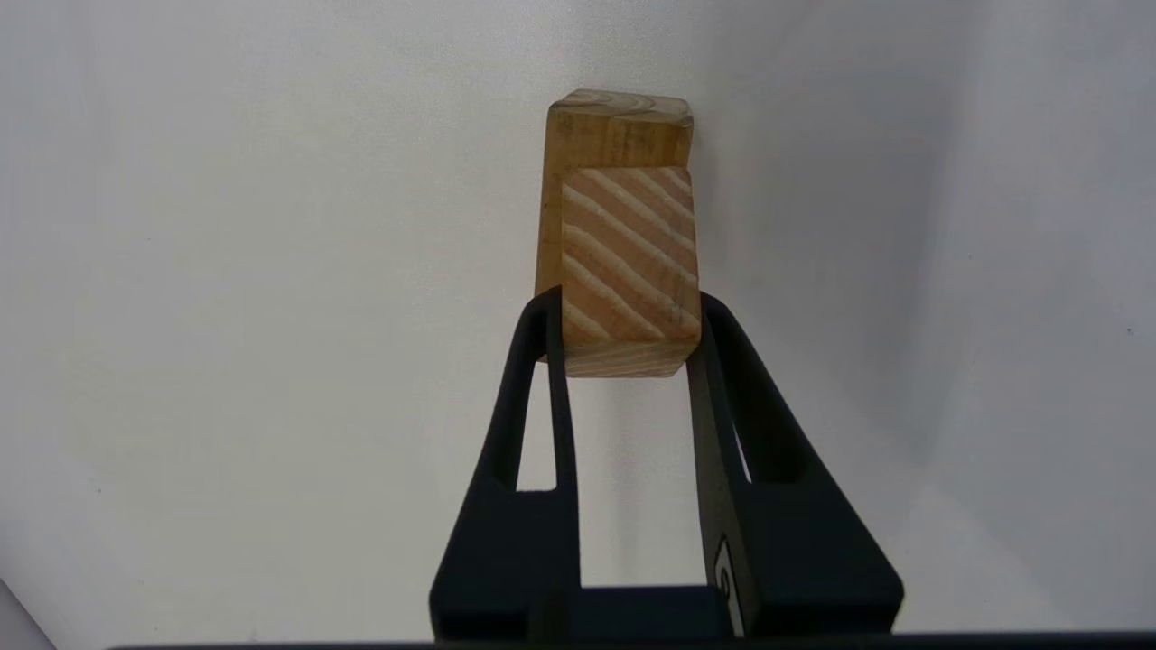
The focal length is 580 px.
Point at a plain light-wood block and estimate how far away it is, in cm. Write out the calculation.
Position in the image: (632, 326)
Edge pixels: (561, 273), (696, 271)
Size in pixels = sqrt((696 - 561)^2 + (273 - 271)^2) = 135 px
Physical size: about 2.4 cm
Distance from the camera = focal length * physical size / size in pixels = 580 * 2.4 / 135 = 10.3 cm
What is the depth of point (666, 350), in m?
0.105
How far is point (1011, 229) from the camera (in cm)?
15.1
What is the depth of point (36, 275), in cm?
22.1
